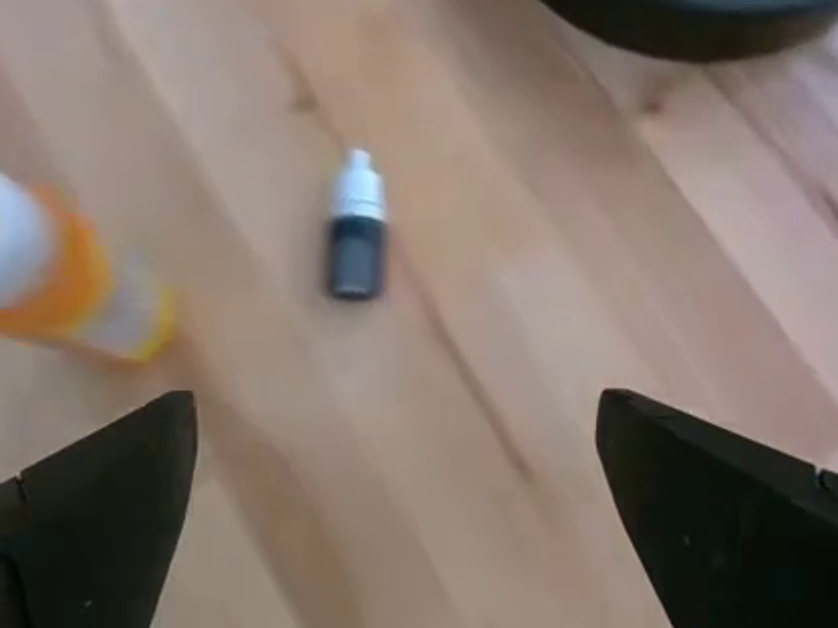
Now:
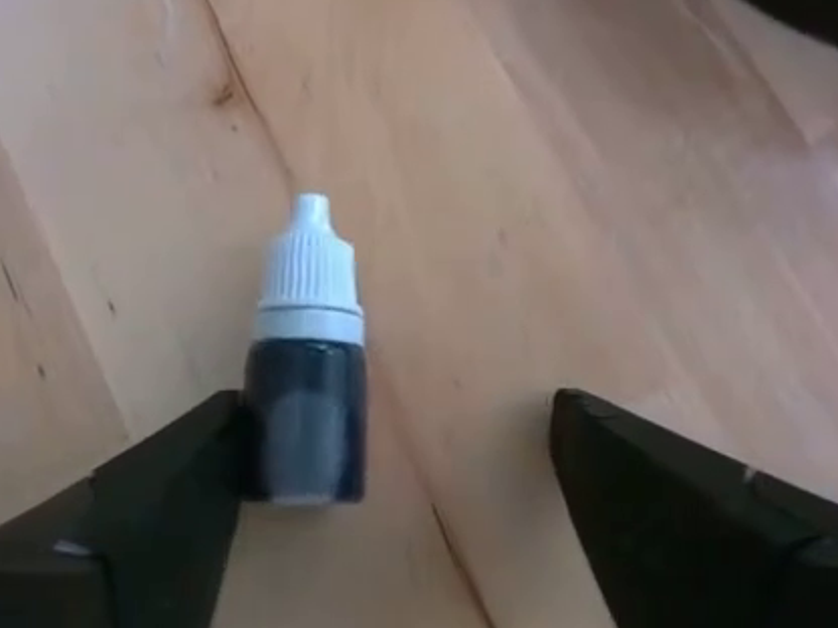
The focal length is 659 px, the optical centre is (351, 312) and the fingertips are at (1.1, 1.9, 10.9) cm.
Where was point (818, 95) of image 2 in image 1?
[621, 80]
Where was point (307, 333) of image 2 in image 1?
[355, 213]
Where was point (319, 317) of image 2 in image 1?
[362, 207]
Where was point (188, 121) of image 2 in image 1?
[284, 120]
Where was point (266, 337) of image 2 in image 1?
[333, 216]
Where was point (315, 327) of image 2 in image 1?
[359, 211]
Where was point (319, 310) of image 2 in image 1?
[362, 204]
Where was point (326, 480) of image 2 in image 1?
[364, 281]
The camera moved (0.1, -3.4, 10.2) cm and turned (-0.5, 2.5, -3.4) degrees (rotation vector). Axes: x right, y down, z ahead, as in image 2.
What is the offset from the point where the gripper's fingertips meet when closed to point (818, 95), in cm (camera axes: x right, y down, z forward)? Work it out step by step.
Same point in image 1: (621, 80)
Lens distortion: small
Without the rotation = (621, 80) rotated by (0.5, -2.5, 3.4) degrees = (602, 93)
Shift in x = 602 - 818 = -216 px
Pixels from centre = 602 - 351 = 251 px
Depth = (focal length · move right - pixels from centre · move ahead) / shift = (659 · 0.1 - 251 · 10.2) / (-216) = (65.9 - 2560.2) / (-216) = -2494.3 / (-216) = 11.5 cm
Right of the camera ≈ 8.3 cm
Down from the camera ≈ -3.8 cm
Offset = (right, down, depth) - fingertips = (8.3, -3.8, 11.5) - (1.1, 1.9, 10.9) = (7.2, -5.7, 0.6) cm
Would closing now pinch that exact spot? no
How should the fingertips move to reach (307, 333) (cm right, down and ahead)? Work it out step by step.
Same point in image 1: (355, 213)
Lens distortion: small
Without the rotation = (355, 213) rotated by (0.5, -2.5, 3.4) degrees = (332, 207)
Shift in y = 207 - 333 = -126 px
Pixels from centre = 207 - 312 = -105 px
Depth = (focal length · move down - pixels from centre · move ahead) / shift = (659 · (-3.4) - (-105) · 10.2) / (-126) = (-2240.6 - (-1071)) / (-126) = -1169.6 / (-126) = 9.3 cm
Right of the camera = (x - centre x) · depth / focal length = (307 - 351) · 9.3 / 659 = -0.6 cm
Down from the camera = (y - centre y) · depth / focal length = (333 - 312) · 9.3 / 659 = 0.3 cm
Offset = (right, down, depth) - fingertips = (-0.6, 0.3, 9.3) - (1.1, 1.9, 10.9) = (-1.7, -1.6, -1.6) cm
Would closing now pinch that exact spot? no
